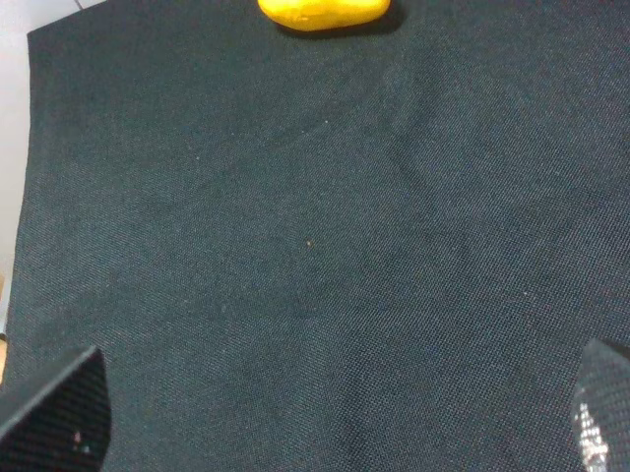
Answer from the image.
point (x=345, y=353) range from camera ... 333 mm.
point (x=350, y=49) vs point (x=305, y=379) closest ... Point (x=305, y=379).
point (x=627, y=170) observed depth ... 337 mm.
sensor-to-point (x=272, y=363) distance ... 343 mm.
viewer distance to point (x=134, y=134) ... 463 mm.
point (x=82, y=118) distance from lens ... 492 mm.
